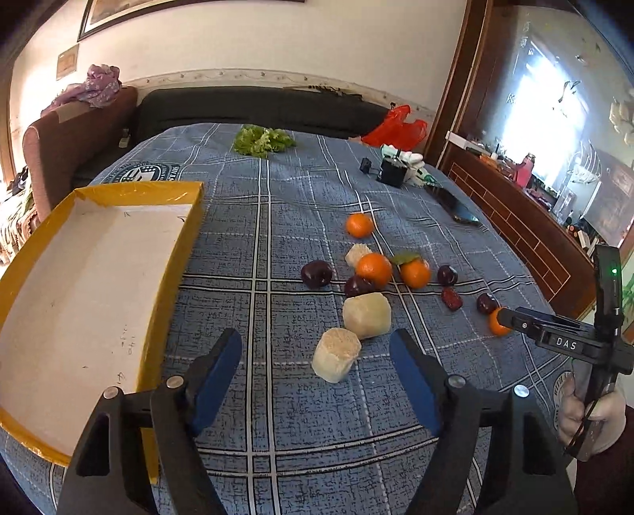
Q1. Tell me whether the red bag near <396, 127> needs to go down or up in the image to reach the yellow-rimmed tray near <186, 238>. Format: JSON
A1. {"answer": "down"}

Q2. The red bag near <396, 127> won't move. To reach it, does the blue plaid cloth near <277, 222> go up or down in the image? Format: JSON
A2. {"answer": "up"}

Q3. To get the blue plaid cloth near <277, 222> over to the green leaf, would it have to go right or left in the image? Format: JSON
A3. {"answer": "right"}

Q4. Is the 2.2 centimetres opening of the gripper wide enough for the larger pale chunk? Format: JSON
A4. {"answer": false}

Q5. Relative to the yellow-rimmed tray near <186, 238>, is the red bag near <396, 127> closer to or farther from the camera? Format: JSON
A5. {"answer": "farther"}

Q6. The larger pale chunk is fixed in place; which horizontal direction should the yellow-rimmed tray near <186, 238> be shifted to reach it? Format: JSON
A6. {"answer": "right"}

